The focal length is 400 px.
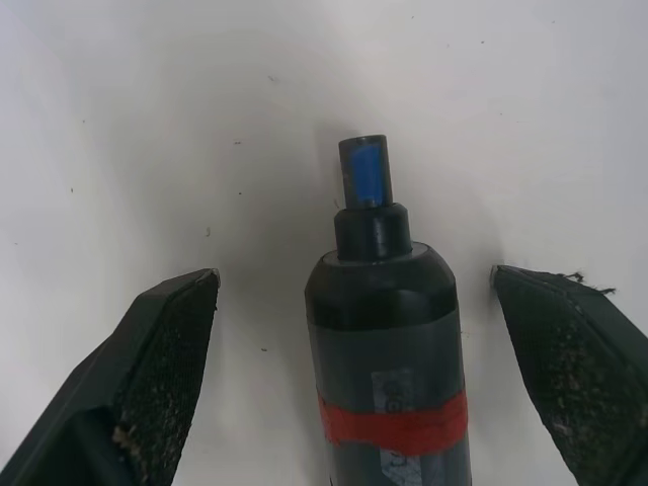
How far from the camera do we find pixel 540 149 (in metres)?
0.097

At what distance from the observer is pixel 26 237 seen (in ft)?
0.356

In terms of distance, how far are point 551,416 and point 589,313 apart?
0.078 feet

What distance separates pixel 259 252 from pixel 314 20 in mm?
58

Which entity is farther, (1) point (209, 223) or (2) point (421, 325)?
(1) point (209, 223)

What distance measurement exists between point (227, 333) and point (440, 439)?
0.193ft

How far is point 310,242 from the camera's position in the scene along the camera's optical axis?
10.3 cm

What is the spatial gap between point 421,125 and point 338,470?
0.083m

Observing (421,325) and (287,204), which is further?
(287,204)

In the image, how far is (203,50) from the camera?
9.6 centimetres

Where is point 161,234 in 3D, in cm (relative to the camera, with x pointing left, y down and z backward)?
(4.3, -0.3, -10.6)

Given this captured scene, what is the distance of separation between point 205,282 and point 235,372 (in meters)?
0.032

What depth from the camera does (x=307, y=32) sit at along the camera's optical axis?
9.4cm

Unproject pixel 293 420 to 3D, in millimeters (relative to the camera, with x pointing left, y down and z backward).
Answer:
(9, 49, -112)

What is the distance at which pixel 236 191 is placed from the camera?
102 millimetres

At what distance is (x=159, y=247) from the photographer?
0.106 m

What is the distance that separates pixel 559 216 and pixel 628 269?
0.024 meters

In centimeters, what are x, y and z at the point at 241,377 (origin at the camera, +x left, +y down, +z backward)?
(2.3, 3.6, -11.0)

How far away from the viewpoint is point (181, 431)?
0.247 ft

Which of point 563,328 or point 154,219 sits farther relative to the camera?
point 154,219

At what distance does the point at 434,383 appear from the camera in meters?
0.081
